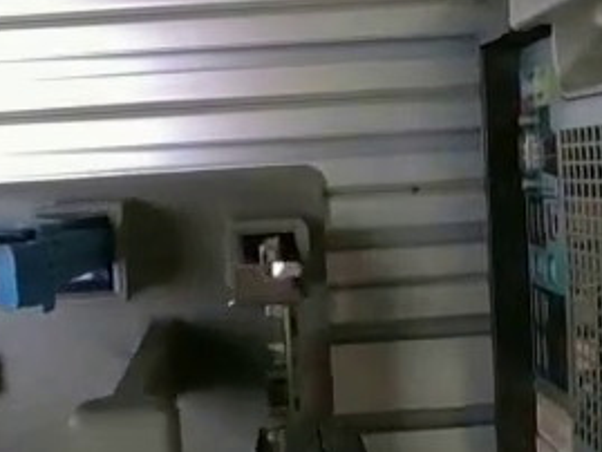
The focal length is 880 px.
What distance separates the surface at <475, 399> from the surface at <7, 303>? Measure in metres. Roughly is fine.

0.24

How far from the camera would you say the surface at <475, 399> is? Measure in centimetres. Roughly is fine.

38

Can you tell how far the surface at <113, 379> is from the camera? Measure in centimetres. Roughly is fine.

36

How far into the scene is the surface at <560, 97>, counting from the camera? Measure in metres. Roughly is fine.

0.31

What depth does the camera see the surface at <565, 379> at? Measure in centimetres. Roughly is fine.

33

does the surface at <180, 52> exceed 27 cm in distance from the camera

yes

